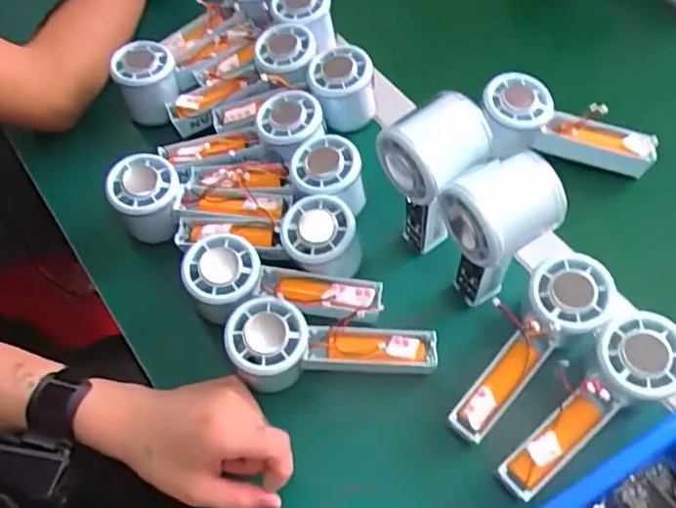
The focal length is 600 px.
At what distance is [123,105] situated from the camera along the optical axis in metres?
0.584

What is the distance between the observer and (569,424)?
15.93 inches

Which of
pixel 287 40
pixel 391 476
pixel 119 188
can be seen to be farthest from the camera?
pixel 287 40

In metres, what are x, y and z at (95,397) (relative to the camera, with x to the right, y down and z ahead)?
(-0.173, 0.102, 0.426)

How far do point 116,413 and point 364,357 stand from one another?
0.586 ft

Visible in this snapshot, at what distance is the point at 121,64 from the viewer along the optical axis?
549 mm

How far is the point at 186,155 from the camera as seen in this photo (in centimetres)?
53.1

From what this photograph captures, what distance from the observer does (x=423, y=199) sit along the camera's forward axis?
0.400m

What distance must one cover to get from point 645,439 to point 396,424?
0.169 metres

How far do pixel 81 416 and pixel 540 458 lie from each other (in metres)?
0.315

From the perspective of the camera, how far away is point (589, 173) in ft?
1.776

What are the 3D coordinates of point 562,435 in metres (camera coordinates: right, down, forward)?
(0.151, 0.122, 0.403)

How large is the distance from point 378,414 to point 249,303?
5.12 inches

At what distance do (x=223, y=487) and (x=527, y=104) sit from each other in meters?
0.388

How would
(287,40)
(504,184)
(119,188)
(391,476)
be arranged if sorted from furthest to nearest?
(287,40) → (119,188) → (391,476) → (504,184)

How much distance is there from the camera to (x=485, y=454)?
0.433 metres

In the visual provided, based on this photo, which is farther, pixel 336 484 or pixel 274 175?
pixel 274 175

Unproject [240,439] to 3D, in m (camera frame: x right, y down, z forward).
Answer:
(-0.062, 0.118, 0.383)

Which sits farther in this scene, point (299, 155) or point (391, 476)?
point (299, 155)

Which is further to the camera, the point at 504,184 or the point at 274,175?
the point at 274,175

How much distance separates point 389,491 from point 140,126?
16.22 inches

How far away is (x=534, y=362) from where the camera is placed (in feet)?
1.402

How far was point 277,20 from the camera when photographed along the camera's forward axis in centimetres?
58.0
